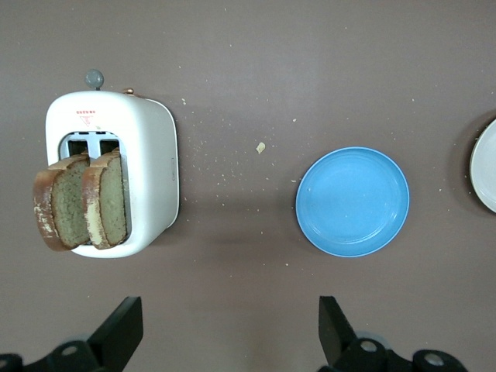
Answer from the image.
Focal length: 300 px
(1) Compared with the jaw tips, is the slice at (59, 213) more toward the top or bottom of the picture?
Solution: top
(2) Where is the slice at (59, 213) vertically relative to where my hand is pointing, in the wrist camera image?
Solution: up: 0.021 m
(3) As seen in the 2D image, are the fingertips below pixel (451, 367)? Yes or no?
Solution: no
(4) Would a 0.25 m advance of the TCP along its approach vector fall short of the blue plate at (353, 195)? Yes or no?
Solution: yes
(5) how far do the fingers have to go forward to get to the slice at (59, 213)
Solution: 0.166 m
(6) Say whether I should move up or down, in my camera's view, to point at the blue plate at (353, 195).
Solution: up
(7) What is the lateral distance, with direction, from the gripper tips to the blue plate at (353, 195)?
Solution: right: 0.195 m
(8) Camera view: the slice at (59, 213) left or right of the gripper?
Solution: left
